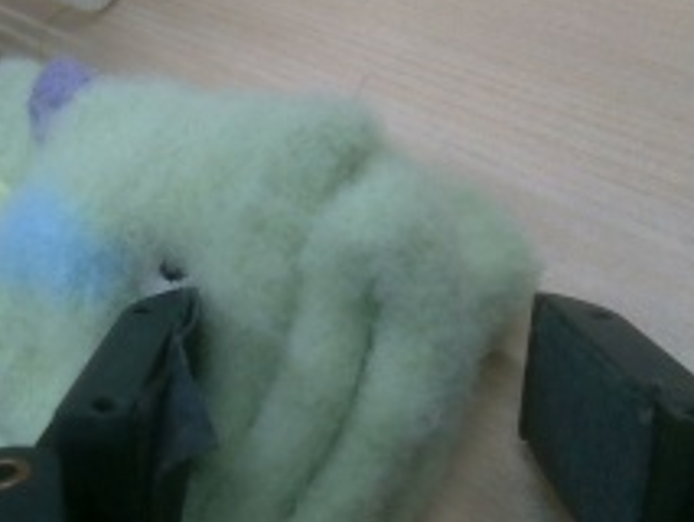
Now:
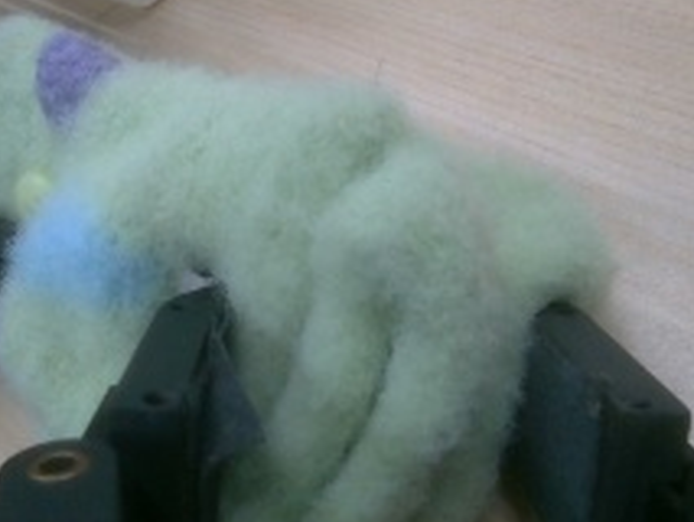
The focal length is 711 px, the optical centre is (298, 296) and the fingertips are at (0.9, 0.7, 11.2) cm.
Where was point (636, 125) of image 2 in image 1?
[558, 136]
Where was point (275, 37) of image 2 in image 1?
[223, 45]
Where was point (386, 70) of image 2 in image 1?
[331, 80]
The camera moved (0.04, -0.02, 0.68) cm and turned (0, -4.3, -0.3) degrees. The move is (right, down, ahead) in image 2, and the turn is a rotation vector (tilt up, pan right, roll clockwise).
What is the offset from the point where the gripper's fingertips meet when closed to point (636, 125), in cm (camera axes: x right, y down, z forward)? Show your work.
Match in image 1: (558, 136)
Lens distortion: small, but the shift is too small to rely on once the turn is undone
Depth by eye ~ 12.2 cm
Right of the camera = (x - centre x) * depth / focal length = (636 - 298) * 12.2 / 711 = 5.8 cm
Down from the camera = (y - centre y) * depth / focal length = (125 - 296) * 12.2 / 711 = -2.9 cm
From the fingertips = (right, down, depth) - fingertips = (5.8, -2.9, 12.2) - (0.9, 0.7, 11.2) = (4.9, -3.6, 1.0) cm
Would closing now pinch that exact spot? no
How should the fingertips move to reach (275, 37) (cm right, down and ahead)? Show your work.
Match in image 1: (223, 45)
Lens distortion: small
Corrected for the turn = (223, 45) rotated by (0, 4.3, 0.3) degrees = (278, 46)
Parallax in y = 46 - 37 = 9 px, too small to triangulate
Depth by eye ~ 17.2 cm
Right of the camera = (x - centre x) * depth / focal length = (275 - 298) * 17.2 / 711 = -0.6 cm
Down from the camera = (y - centre y) * depth / focal length = (37 - 296) * 17.2 / 711 = -6.3 cm
From the fingertips = (right, down, depth) - fingertips = (-0.6, -6.3, 17.2) - (0.9, 0.7, 11.2) = (-1.5, -7.0, 6.0) cm
Would closing now pinch that exact spot? no
